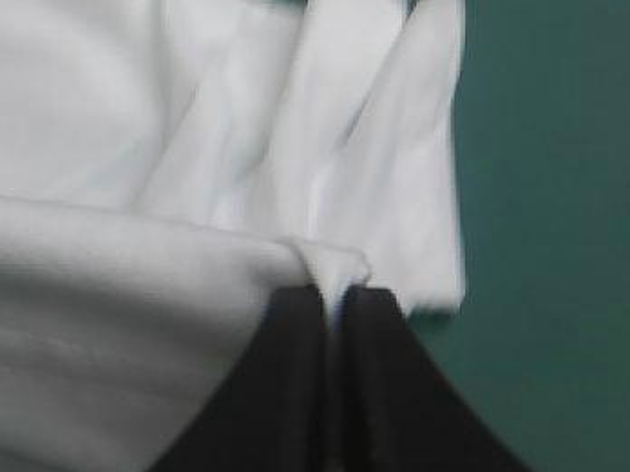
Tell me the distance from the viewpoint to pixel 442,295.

approximately 0.425 m

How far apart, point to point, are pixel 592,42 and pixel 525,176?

approximately 0.118 m

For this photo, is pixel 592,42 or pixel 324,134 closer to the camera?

pixel 324,134

